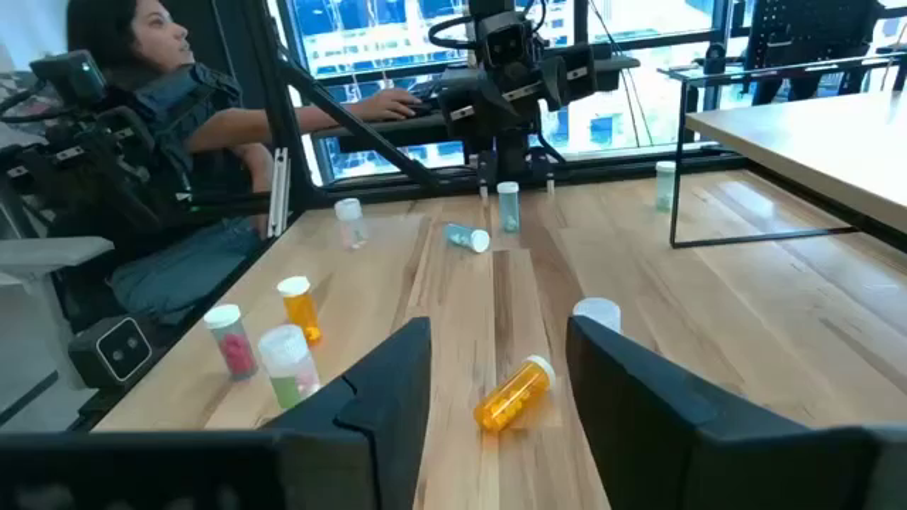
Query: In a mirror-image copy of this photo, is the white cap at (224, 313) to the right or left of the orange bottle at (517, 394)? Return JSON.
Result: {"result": "right"}
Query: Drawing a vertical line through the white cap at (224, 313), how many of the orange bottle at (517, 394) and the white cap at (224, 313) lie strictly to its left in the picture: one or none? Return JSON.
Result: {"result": "none"}
